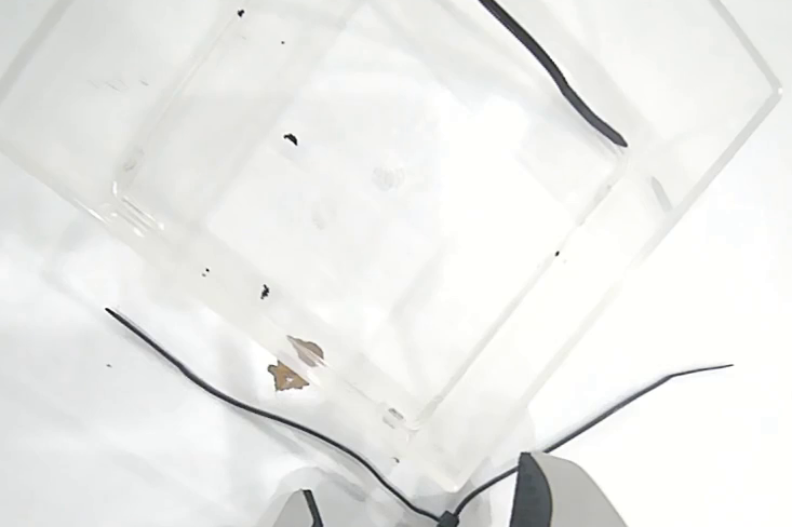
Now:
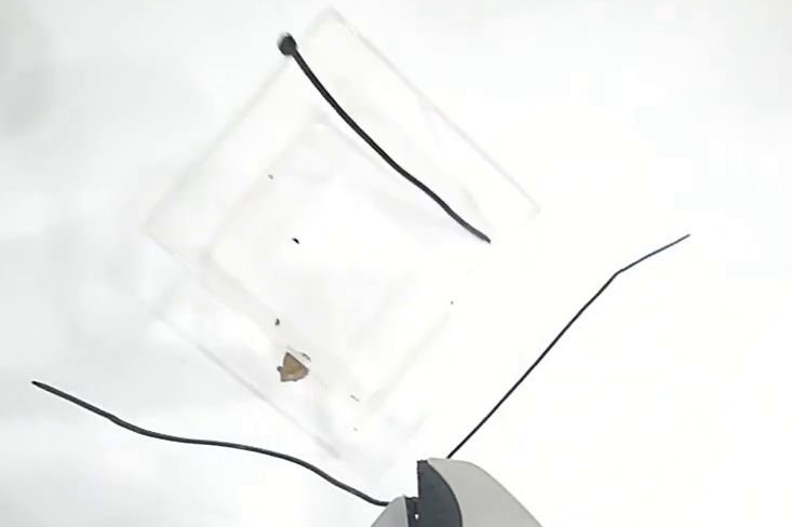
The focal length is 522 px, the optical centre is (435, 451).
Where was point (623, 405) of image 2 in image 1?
[782, 410]
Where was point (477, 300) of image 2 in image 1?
[592, 250]
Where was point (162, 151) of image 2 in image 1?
out of view
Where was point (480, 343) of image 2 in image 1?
[592, 321]
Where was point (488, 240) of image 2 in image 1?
[625, 143]
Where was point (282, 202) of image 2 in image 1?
[263, 65]
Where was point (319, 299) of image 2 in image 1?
[335, 248]
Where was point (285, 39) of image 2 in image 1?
out of view
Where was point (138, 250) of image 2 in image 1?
[5, 162]
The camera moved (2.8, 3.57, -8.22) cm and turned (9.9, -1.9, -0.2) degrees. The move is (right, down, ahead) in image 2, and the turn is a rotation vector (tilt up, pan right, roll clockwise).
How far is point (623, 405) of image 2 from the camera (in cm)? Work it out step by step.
Match in image 1: (782, 410)
Lens distortion: too large to triangulate
Estimated depth ≈ 23.8 cm
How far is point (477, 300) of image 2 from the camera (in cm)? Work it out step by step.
Match in image 1: (592, 250)
Lens distortion: small
Corrected for the turn = (592, 250) rotated by (-9.9, 1.9, 0.2) degrees = (603, 347)
Shift in x = 603 - 477 = 126 px
Pixels from centre = 603 - 435 = 168 px
Depth = (focal length * move right - pixels from centre * move ahead) / shift = (522 * 2.8 - 168 * (-8.22)) / 126 = (1461.6 - (-1380.96)) / 126 = 2842.56 / 126 = 22.6 cm
